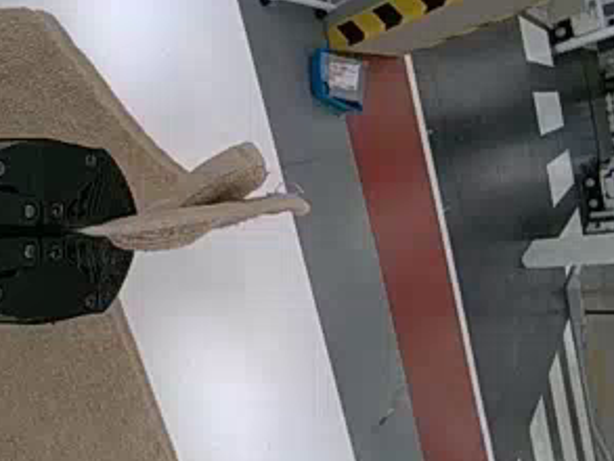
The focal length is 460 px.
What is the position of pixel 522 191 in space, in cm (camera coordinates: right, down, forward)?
(220.1, -39.7, 472.5)

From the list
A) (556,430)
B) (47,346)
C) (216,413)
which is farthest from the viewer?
(556,430)

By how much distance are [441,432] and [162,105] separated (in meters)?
2.739

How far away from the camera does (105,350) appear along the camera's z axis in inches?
12.11

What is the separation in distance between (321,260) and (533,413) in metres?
3.189

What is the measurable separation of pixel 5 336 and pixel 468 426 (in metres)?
3.153

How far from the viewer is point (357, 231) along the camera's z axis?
2166 mm

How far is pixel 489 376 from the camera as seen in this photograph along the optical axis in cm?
330.8

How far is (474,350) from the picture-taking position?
3141 millimetres

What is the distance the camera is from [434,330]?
2.745 m

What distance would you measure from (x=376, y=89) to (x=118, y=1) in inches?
90.03

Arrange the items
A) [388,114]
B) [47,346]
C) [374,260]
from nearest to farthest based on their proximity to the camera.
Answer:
[47,346], [374,260], [388,114]

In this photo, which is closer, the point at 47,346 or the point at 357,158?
the point at 47,346

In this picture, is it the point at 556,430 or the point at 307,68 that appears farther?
the point at 556,430

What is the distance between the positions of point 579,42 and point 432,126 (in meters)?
5.933

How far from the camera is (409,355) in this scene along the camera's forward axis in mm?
2486

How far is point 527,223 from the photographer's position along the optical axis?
15.279 ft

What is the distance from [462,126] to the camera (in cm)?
352.1

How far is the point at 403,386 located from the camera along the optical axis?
2337mm

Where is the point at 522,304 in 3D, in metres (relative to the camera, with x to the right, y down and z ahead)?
(1.955, 0.676, 4.194)

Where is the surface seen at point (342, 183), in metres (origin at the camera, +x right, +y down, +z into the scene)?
(0.162, -0.219, 2.117)

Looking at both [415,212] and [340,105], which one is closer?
[340,105]

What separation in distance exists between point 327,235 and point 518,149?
11.858 ft
